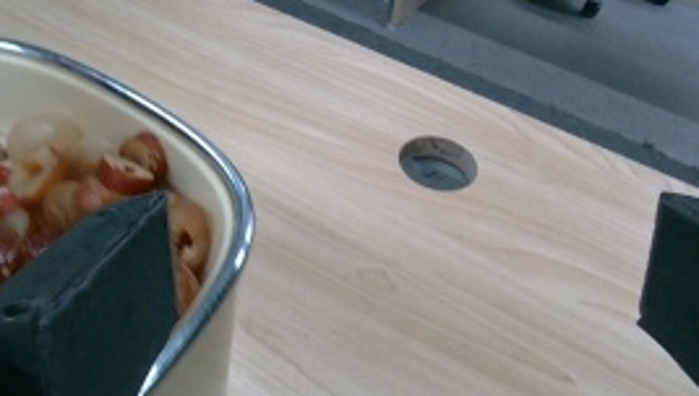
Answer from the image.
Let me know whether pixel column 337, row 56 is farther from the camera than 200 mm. yes
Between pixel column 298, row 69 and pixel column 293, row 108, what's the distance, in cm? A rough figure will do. ~5 cm
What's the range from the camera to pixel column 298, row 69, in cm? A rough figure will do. ~41 cm
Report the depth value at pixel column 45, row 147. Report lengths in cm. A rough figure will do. ~17 cm
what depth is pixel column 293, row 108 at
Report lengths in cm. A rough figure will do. ~38 cm
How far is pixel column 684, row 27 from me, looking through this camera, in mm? ~1849 mm
